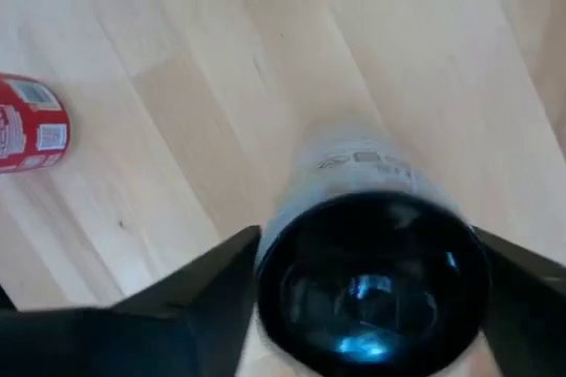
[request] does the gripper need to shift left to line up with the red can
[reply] yes
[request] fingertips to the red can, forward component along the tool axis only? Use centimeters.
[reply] 11.1 cm
